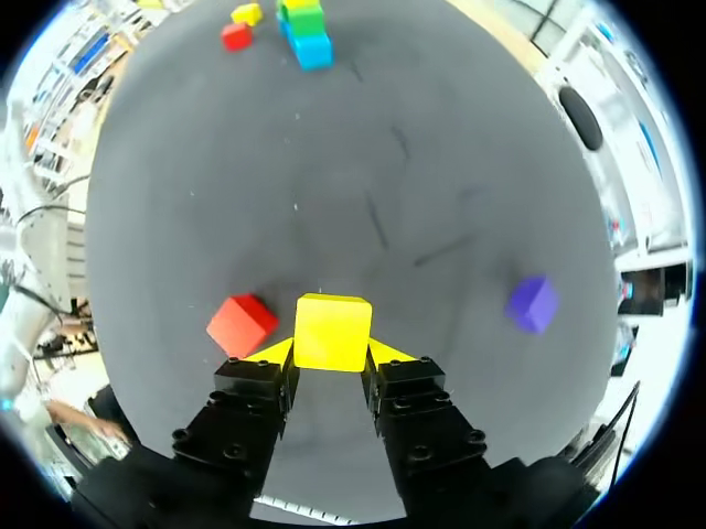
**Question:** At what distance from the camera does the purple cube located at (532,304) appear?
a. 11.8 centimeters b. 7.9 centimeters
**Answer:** a. 11.8 centimeters

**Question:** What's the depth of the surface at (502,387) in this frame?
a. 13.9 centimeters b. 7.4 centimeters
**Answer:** a. 13.9 centimeters

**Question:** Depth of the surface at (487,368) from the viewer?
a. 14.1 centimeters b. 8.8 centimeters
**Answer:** a. 14.1 centimeters

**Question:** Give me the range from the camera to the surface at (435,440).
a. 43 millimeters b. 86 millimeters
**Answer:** a. 43 millimeters

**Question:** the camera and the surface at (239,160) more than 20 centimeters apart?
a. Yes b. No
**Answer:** b. No

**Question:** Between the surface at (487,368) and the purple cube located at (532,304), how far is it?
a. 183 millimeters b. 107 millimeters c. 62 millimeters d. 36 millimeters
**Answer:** c. 62 millimeters

